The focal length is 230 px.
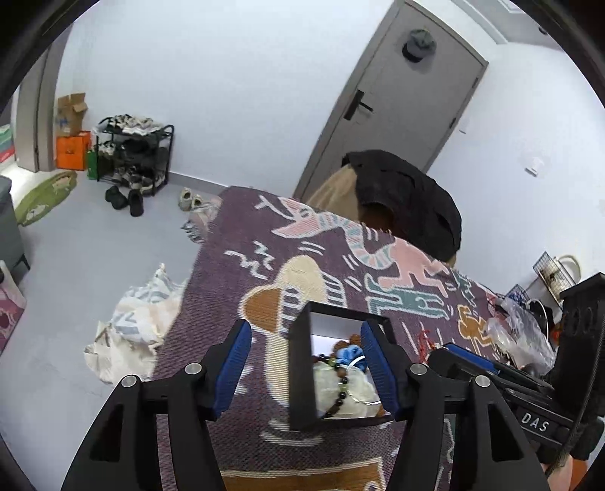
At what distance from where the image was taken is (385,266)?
17.63 inches

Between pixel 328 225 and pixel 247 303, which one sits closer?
pixel 247 303

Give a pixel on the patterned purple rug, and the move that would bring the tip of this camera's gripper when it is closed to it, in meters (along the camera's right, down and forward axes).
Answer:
(235, 302), offset (-0.078, 0.010, 0.120)

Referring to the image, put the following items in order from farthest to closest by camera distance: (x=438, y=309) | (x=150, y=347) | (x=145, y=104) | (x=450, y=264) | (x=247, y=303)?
(x=145, y=104), (x=450, y=264), (x=438, y=309), (x=150, y=347), (x=247, y=303)

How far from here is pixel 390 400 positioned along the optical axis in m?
0.07

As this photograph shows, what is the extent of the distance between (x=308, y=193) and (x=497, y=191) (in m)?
1.34

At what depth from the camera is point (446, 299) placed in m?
0.46

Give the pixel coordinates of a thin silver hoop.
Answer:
(356, 361)

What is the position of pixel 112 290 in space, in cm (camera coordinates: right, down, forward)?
(-92.9, 13.5, 83.4)

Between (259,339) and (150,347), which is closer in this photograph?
(259,339)

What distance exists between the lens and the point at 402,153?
1.52 metres

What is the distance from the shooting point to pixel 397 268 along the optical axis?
0.46 m

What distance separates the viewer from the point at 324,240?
42.1cm

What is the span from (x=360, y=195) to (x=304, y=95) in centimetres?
110.8

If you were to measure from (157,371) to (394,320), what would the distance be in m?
0.33

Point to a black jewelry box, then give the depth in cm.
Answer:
(301, 378), 18.5 cm

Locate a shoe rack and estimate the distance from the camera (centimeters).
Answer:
(132,159), 116.2 centimeters

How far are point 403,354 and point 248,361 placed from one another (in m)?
0.17

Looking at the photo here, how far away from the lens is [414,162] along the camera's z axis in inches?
61.39

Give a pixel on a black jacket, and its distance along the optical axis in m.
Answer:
(408, 196), 0.644 m

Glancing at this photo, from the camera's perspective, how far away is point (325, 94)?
1229 millimetres

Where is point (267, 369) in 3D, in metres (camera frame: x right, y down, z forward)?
(-0.037, 0.107, 0.214)

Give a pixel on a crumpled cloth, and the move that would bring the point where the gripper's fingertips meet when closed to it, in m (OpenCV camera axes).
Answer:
(140, 321), offset (-0.279, 0.065, 0.185)
